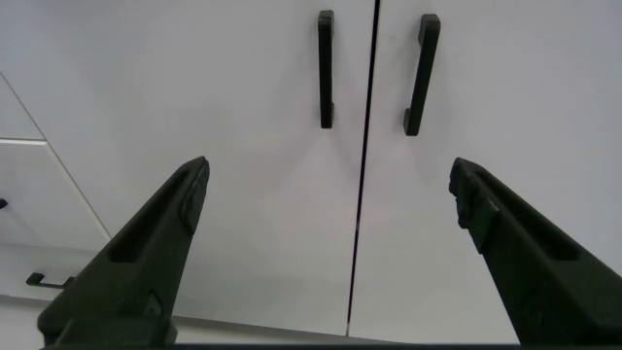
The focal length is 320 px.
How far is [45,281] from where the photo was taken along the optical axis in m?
0.662

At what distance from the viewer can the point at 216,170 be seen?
36.7 centimetres
